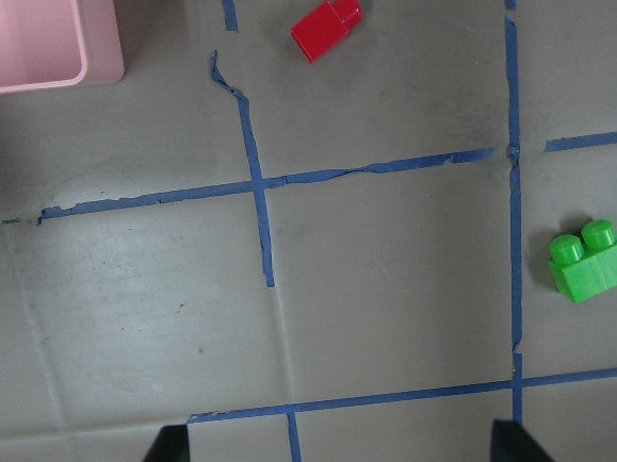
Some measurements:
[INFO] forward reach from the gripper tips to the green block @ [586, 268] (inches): 11
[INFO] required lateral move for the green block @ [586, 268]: right
